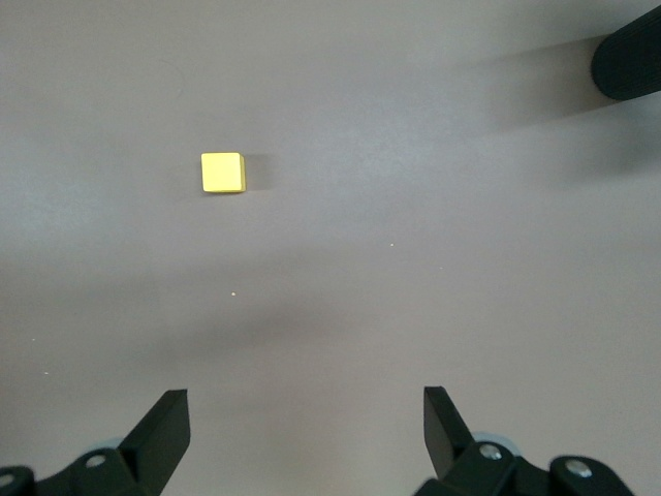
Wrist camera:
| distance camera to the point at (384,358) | 0.612 m |
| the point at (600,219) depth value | 0.589 m |
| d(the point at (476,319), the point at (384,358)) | 0.151 m |
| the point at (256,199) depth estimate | 0.580 m |
